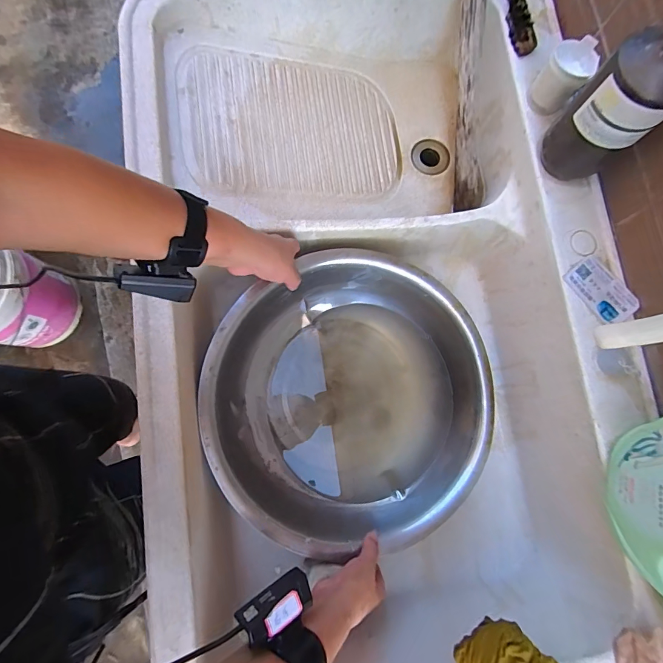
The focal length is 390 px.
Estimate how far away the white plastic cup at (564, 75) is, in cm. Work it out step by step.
Edge pixels: (597, 40), (531, 106)
Physical size ≈ 11.8 cm
Apparent size = √((597 - 531)² + (106 - 40)²) = 93 px
Depth = focal length × physical size / apparent size = 390 × 11.8 / 93 = 49.5 cm
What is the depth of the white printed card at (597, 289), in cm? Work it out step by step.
Edge pixels: (576, 263), (627, 320)
Physical size ≈ 9.7 cm
Apparent size = √((627 - 576)² + (320 - 263)²) = 76 px
Depth = focal length × physical size / apparent size = 390 × 9.7 / 76 = 49.8 cm
